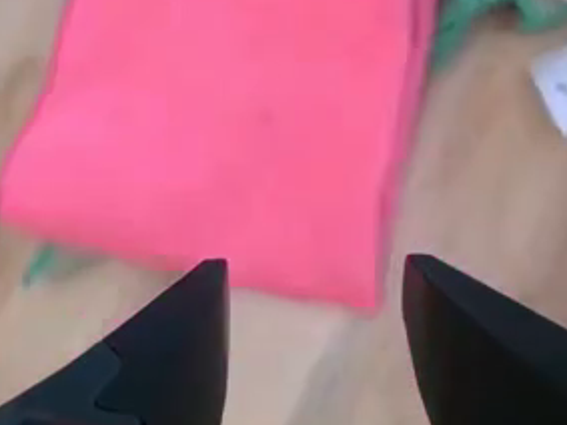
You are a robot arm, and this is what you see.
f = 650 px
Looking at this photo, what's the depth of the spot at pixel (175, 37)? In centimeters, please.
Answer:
Around 25.4 cm
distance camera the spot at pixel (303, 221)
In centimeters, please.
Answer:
Around 24.2 cm
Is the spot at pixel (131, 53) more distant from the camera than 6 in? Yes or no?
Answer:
Yes
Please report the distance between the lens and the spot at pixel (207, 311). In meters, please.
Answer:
Around 0.085 m
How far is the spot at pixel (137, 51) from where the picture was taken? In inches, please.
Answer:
Around 10.1 in
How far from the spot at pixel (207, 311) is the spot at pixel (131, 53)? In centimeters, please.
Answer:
Around 19.6 cm
